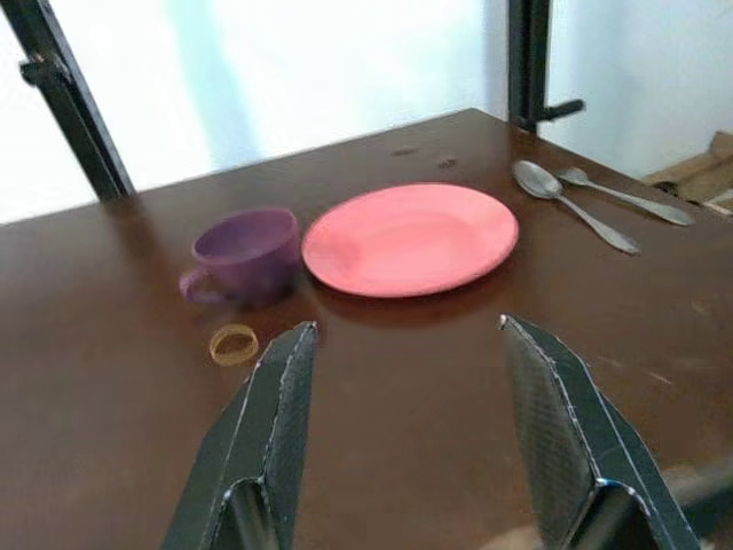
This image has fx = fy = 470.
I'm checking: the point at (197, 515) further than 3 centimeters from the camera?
yes
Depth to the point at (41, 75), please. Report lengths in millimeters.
about 692 millimeters
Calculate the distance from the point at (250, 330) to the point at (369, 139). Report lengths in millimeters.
about 467 millimeters
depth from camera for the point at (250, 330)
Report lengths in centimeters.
about 37.7 centimeters
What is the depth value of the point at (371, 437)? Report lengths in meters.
about 0.274 meters
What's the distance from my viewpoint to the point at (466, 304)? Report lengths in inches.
about 14.2 inches
